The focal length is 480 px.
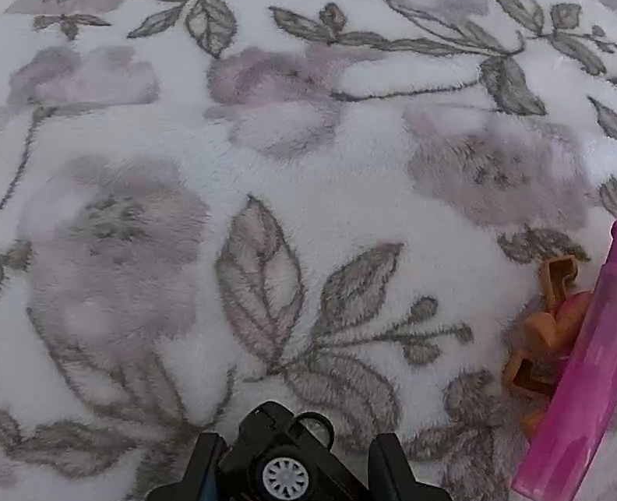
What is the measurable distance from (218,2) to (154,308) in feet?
0.441

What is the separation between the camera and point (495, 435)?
12.6 cm

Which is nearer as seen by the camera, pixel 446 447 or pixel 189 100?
pixel 446 447

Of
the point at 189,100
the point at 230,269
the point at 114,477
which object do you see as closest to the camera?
the point at 114,477

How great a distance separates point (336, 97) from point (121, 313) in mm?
103

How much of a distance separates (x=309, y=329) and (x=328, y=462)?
0.143 ft

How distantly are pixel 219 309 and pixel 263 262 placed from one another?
0.75 inches

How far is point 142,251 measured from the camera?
0.139 meters

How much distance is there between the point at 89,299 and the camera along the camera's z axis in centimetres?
13.3

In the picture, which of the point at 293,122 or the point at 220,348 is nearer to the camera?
the point at 220,348

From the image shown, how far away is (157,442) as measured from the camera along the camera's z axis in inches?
4.69

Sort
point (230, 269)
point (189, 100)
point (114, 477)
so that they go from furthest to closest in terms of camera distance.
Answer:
point (189, 100) → point (230, 269) → point (114, 477)

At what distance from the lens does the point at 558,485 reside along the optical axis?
0.313 ft

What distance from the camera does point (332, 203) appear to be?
148mm

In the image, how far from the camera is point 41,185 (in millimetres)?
146

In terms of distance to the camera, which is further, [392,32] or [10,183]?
[392,32]

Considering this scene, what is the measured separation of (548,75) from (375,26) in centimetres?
7.7

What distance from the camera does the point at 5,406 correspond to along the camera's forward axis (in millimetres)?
119

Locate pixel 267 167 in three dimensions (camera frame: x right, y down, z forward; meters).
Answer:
(-0.013, -0.027, 0.151)

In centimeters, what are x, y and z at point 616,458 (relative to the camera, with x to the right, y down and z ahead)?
(10.4, 6.4, 12.4)

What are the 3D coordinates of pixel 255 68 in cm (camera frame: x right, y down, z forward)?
(-1.9, -6.8, 16.9)

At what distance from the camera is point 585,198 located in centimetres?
15.8

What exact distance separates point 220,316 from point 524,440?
0.098 meters
